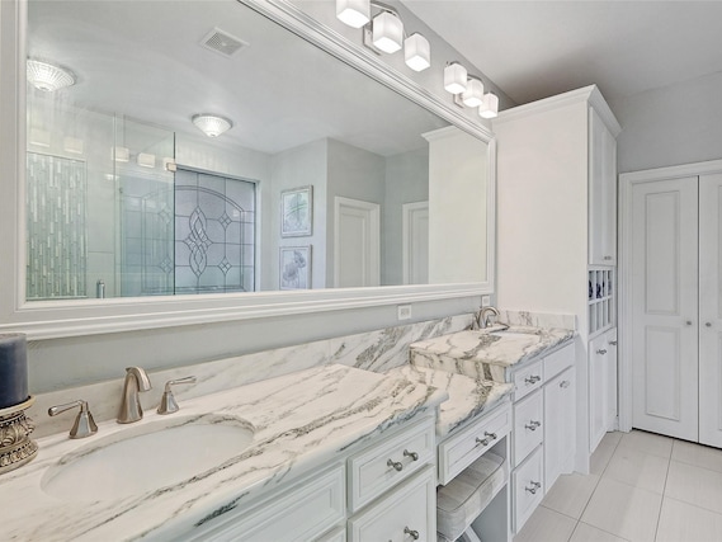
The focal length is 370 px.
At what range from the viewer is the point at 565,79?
2.78m

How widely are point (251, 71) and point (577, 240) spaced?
6.87 feet

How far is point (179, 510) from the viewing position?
1.88ft

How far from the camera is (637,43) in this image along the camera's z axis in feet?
7.81

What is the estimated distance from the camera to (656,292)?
2986 mm

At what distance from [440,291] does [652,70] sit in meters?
2.26

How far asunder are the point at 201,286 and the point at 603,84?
3.26m

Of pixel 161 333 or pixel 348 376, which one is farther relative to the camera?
pixel 348 376

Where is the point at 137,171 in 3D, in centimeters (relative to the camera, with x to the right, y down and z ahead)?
(-61, -27, 100)

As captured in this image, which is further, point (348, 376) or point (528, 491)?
point (528, 491)

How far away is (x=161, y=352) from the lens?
3.37 ft

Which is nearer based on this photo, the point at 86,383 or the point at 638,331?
the point at 86,383

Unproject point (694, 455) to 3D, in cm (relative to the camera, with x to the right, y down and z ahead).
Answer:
(228, 126, 267)

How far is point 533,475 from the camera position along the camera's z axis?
180 cm

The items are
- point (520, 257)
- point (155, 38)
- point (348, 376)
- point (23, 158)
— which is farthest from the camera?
point (520, 257)

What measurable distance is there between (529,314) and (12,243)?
2.62 metres

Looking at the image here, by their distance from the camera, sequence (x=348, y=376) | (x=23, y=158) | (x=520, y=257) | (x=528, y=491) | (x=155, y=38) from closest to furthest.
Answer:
(x=23, y=158), (x=155, y=38), (x=348, y=376), (x=528, y=491), (x=520, y=257)

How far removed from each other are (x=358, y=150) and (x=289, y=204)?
0.49m

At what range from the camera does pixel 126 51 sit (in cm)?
97

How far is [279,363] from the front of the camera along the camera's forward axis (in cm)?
130

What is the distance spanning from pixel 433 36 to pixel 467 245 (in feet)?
4.03

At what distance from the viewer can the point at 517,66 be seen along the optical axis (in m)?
2.57

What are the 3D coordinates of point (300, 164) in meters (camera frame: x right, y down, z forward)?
(-0.24, -0.41, 1.43)
